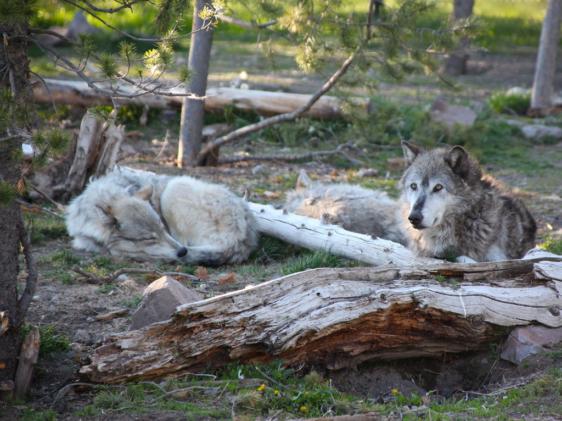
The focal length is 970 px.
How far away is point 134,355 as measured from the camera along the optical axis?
6605 millimetres

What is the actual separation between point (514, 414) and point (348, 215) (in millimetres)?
6418

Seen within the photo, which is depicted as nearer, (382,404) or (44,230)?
(382,404)

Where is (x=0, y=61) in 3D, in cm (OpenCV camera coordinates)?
(-186, -98, 641)

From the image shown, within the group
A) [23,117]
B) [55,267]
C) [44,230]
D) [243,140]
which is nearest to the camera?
[23,117]

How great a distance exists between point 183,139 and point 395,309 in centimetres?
1166

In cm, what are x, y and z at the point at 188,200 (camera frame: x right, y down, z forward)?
(-124, -13, 1304)

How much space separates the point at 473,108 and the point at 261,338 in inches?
754

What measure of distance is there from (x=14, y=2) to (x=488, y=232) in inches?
234

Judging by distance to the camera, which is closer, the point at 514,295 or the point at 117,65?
the point at 117,65

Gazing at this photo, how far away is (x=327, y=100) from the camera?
22828mm

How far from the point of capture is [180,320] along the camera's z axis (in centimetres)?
682

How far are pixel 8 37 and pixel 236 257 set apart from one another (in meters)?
6.51

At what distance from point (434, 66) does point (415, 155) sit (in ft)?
17.3

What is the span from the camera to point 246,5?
46.2ft

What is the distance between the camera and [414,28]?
1506 cm

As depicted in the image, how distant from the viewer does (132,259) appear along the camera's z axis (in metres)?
12.1

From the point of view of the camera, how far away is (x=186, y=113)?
18.3 metres

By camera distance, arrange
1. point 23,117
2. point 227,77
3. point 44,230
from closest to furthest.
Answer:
1. point 23,117
2. point 44,230
3. point 227,77

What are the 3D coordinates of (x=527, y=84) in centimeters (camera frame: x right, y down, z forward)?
(860, -437, 3381)

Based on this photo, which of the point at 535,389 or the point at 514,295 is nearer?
the point at 535,389

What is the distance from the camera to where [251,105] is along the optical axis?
2252cm

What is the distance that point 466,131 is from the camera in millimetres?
21437
